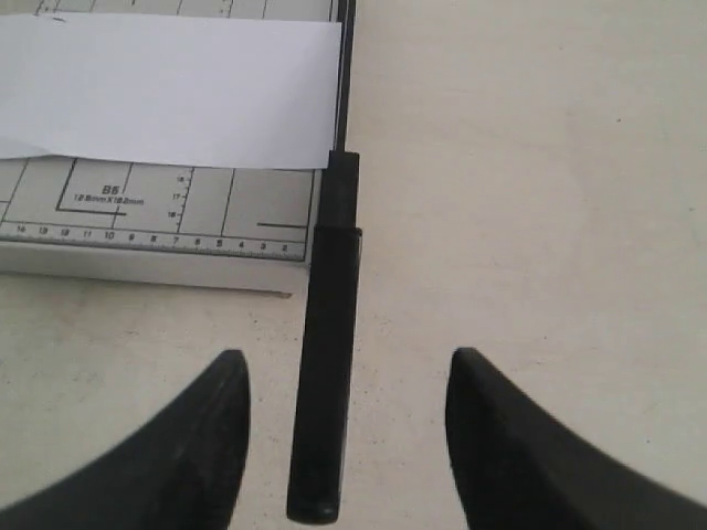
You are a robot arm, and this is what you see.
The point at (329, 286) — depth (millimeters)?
From the lens, the point at (329, 286) is about 207 millimetres away.
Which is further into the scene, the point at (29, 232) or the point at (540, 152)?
Comparing the point at (29, 232) with the point at (540, 152), the object at greater depth is the point at (540, 152).
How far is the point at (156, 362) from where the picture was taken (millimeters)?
The distance between the camera and the point at (156, 362) comes out to 265 millimetres.
